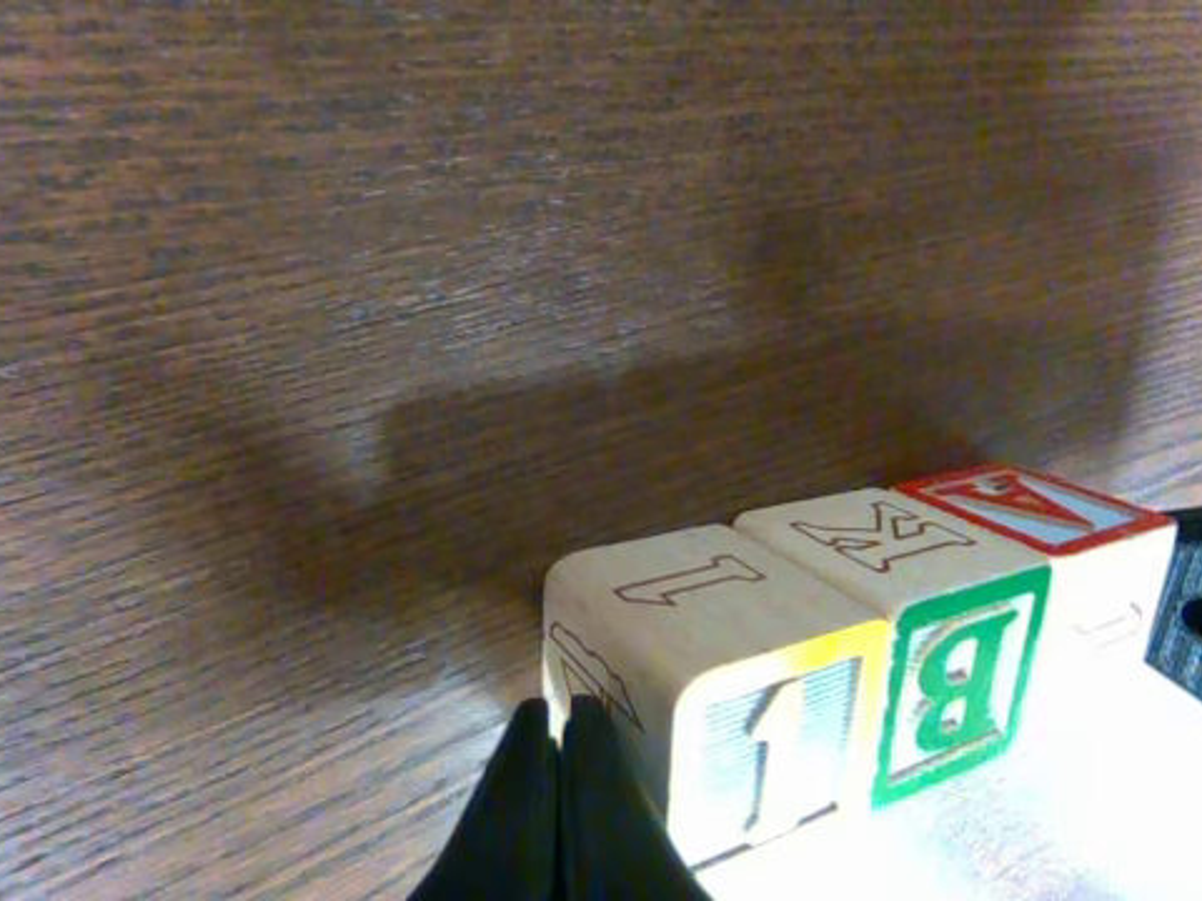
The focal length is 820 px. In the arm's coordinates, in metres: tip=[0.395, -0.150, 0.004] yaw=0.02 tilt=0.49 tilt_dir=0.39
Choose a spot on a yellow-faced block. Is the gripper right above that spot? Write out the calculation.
Yellow-faced block: at (770, 727)
Spot straight below the gripper: (511, 674)
Error right in the picture ≈ 0.018 m
Error up in the picture ≈ 0.006 m, after correcting for the viewing angle (in raw pixels, the point is below the landing spot)
Picture right, in the arm's axes = (cos(yaw), sin(yaw)) = (cos(0.02), sin(0.02)) = (1.000, 0.020)
Picture up, in the arm's axes = (-sin(yaw), cos(yaw)) = (-0.020, 1.000)
Move = error right · picture right + error up · picture up = 0.018 · (1.000, 0.020) + 0.006 · (-0.020, 1.000) = (0.018, 0.006) m
Target = tip + move = (0.395, -0.150) + (0.018, 0.006) = (0.413, -0.144) m
Length of the move = √(0.018² + 0.006²) = 0.019 m
Lined up (within 0.02 m)? 0.019 < 0.02, so yes
